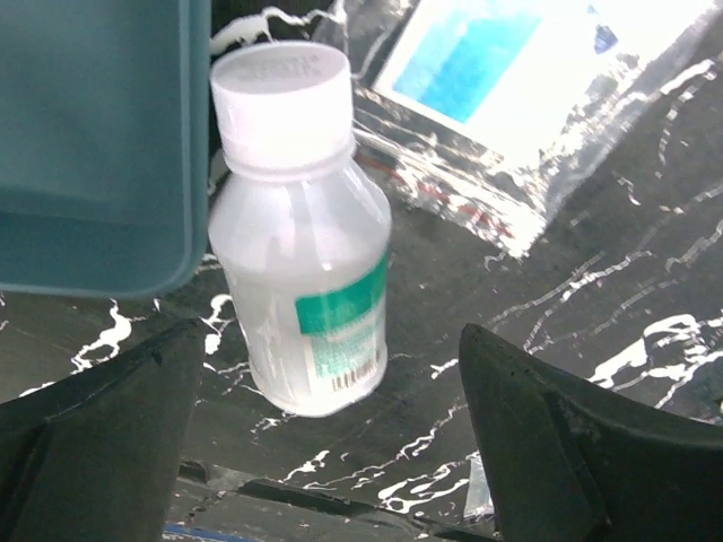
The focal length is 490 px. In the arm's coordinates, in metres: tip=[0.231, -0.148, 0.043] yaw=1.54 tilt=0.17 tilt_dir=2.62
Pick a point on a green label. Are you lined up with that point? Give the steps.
Green label: at (327, 311)
Going straight down, the gripper lands at: (328, 333)
Offset right in the image ~ -0.002 m
Offset up in the image ~ 0.028 m
Image right, in the arm's axes = (cos(yaw), sin(yaw)) = (cos(1.54), sin(1.54)) = (0.031, 1.000)
Image up, in the arm's axes = (-sin(yaw), cos(yaw)) = (-1.000, 0.031)
Move = offset right * image right + offset up * image up = -0.002 * (0.031, 1.000) + 0.028 * (-1.000, 0.031) = (-0.028, -0.001) m
Goal = tip + move = (0.231, -0.148) + (-0.028, -0.001) = (0.203, -0.149) m
Distance to move = sqrt((-0.028)**2 + (-0.001)**2) = 0.028 m
Lined up (within 0.02 m)? 0.028 >= 0.02, so no
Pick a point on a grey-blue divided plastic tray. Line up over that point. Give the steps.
Grey-blue divided plastic tray: at (37, 96)
Going straight down, the gripper lands at: (328, 333)
Offset right in the image ~ -0.071 m
Offset up in the image ~ 0.066 m
Image right, in the arm's axes = (cos(yaw), sin(yaw)) = (cos(1.54), sin(1.54)) = (0.031, 1.000)
Image up, in the arm's axes = (-sin(yaw), cos(yaw)) = (-1.000, 0.031)
Move = offset right * image right + offset up * image up = -0.071 * (0.031, 1.000) + 0.066 * (-1.000, 0.031) = (-0.068, -0.069) m
Goal = tip + move = (0.231, -0.148) + (-0.068, -0.069) = (0.163, -0.217) m
Distance to move = sqrt((-0.068)**2 + (-0.069)**2) = 0.097 m
Lined up before the move (within 0.02 m)? 0.097 >= 0.02, so no
